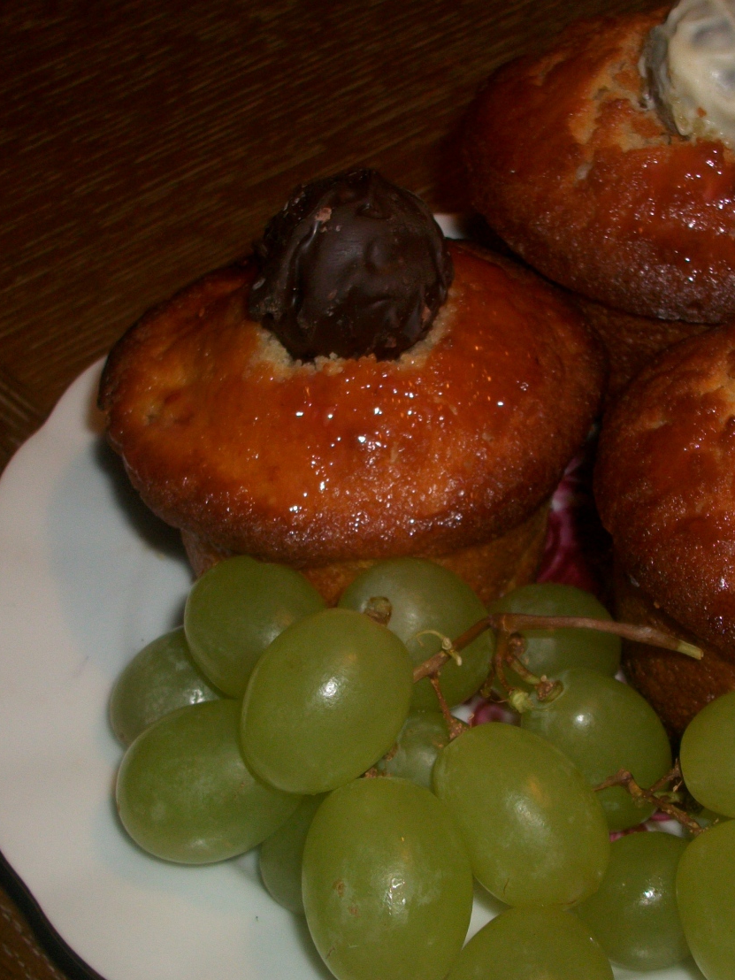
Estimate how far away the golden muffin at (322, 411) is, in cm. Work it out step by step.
Endpoints: (98, 390), (603, 390)
True span ≈ 8.5 cm
Span in the image = 603 - 98 = 505 px
Focal length ≈ 1420 px
Distance = focal length · true span / span in the image = 1420 · 8.5 / 505 = 23.9 cm
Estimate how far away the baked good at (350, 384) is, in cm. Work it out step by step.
Endpoints: (100, 384), (604, 384)
True span ≈ 8.5 cm
Span in the image = 604 - 100 = 504 px
Distance = focal length · true span / span in the image = 1420 · 8.5 / 504 = 23.9 cm
